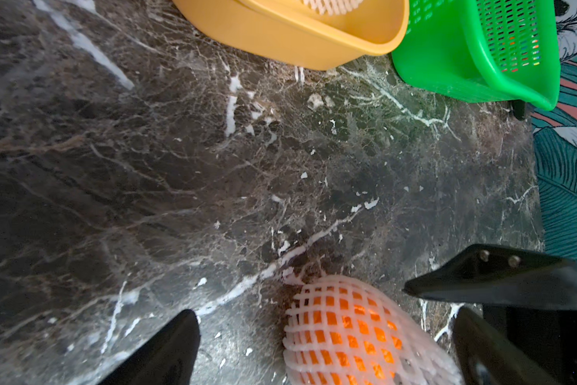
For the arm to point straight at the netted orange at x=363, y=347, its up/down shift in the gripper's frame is 5cm down.
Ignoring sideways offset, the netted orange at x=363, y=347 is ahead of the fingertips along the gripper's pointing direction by 2cm.
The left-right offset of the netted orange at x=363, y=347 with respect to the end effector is 2cm right.
